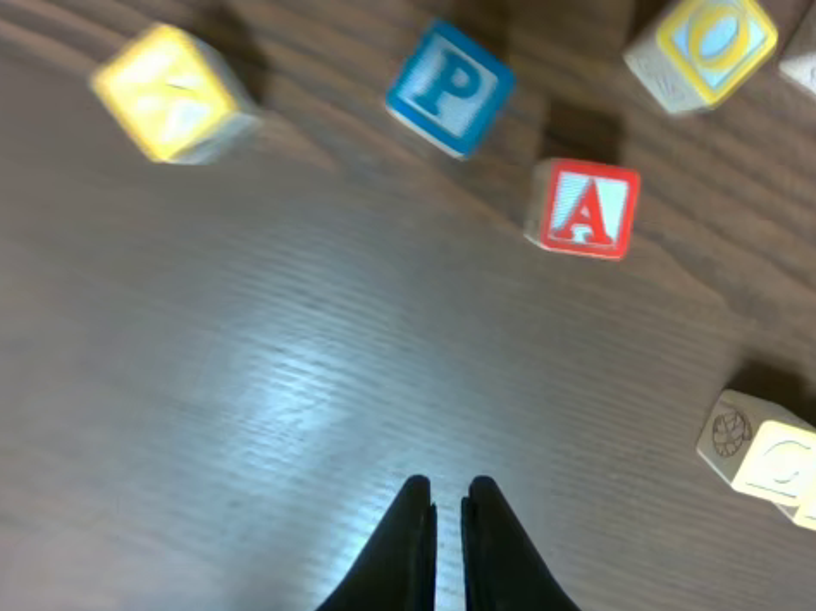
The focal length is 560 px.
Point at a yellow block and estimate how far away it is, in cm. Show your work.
Position in the image: (787, 455)
Endpoints: (764, 498), (799, 429)
Apparent size = sqrt((799 - 764)**2 + (498 - 429)**2) = 77 px
Real size ~ 2.9 cm
Distance from the camera = focal length * real size / apparent size = 560 * 2.9 / 77 = 21.1 cm
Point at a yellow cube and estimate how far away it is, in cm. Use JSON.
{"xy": [167, 86], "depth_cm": 16.8}
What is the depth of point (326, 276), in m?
0.214
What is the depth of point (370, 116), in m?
0.201
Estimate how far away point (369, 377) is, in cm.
22.4
